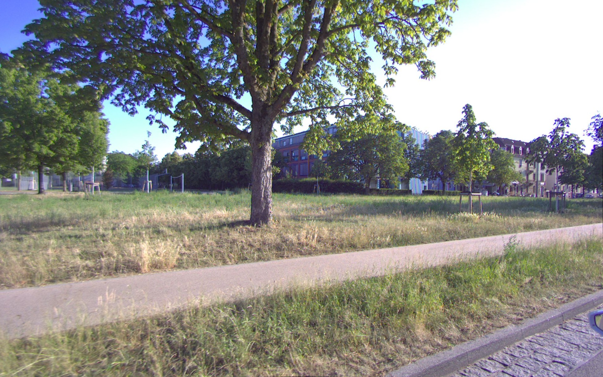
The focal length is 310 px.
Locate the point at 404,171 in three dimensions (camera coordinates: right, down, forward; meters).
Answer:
(15.24, -2.84, 46.98)

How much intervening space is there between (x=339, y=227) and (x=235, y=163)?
4956 cm

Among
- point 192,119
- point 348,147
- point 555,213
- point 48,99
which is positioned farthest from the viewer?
point 348,147

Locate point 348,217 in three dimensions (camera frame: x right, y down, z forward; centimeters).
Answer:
(133, 77, 925)

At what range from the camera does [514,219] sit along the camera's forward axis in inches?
462

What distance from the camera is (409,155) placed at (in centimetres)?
4614

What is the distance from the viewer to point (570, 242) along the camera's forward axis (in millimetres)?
7544

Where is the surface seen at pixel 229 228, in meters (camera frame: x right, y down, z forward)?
(-1.62, 0.80, 6.74)

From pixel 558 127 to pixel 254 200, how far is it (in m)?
19.0

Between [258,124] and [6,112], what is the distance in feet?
79.0

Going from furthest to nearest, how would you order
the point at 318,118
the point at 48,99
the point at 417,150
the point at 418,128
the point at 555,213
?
the point at 418,128 > the point at 417,150 > the point at 48,99 > the point at 555,213 > the point at 318,118

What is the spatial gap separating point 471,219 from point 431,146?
45393mm

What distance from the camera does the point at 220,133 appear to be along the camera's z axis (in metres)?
8.52

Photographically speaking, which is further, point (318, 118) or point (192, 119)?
point (318, 118)

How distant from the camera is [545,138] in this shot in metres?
17.8

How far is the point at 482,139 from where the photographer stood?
12.3 metres

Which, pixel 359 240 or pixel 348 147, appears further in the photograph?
pixel 348 147

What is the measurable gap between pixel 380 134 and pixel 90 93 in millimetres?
34992

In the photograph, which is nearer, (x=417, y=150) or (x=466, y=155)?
(x=466, y=155)

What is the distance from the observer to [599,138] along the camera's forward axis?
102ft

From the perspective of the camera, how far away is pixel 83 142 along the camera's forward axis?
2094 centimetres

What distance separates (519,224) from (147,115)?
13.2 metres

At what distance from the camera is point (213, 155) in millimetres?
61936
